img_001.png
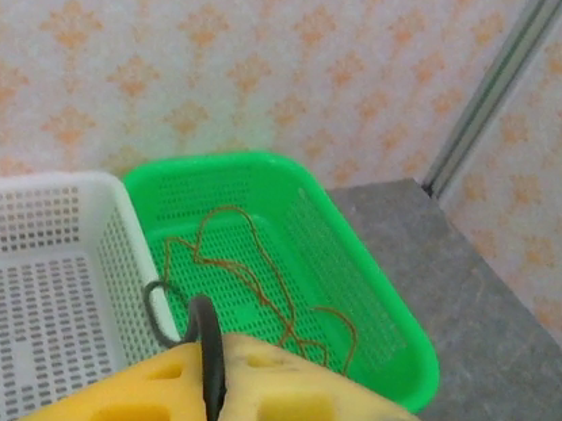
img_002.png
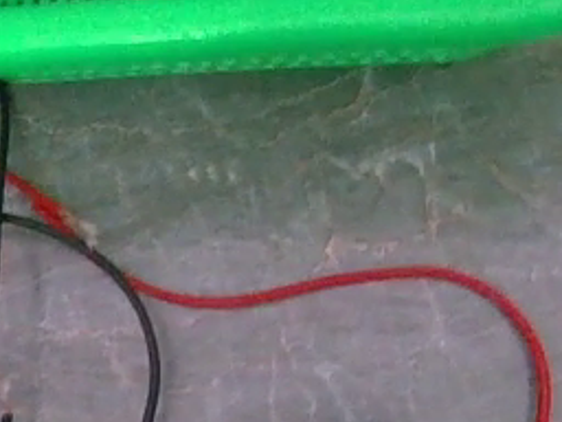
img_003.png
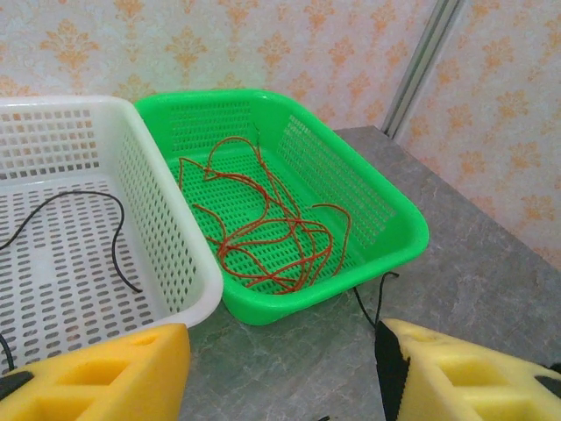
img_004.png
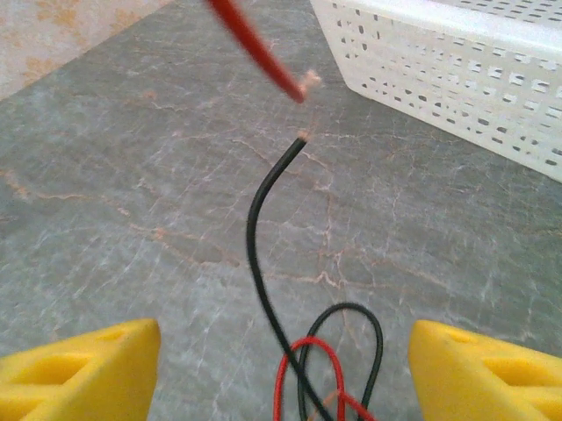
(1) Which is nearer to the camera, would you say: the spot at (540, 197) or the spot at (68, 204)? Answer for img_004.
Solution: spot at (540, 197)
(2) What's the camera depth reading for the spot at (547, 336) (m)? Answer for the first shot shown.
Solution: 0.779
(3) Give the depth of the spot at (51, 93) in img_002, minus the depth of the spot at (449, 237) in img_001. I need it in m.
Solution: -0.578
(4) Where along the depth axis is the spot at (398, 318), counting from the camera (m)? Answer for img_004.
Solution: 0.184
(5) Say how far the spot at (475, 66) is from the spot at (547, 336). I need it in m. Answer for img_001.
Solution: 0.392
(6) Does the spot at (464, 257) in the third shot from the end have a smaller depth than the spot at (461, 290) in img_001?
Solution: Yep
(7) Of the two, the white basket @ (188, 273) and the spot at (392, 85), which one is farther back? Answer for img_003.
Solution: spot at (392, 85)
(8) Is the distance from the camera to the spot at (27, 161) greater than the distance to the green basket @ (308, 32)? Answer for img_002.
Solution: Yep
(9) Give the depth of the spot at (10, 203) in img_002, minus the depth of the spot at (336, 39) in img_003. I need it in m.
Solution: -0.307
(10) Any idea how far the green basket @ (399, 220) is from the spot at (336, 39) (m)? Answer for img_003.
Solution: 0.357
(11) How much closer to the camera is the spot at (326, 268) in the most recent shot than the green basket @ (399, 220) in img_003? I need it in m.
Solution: 0.204
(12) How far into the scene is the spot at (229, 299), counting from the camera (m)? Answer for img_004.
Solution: 0.208
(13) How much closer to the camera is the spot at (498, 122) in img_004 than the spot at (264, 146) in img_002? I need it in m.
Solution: 0.089
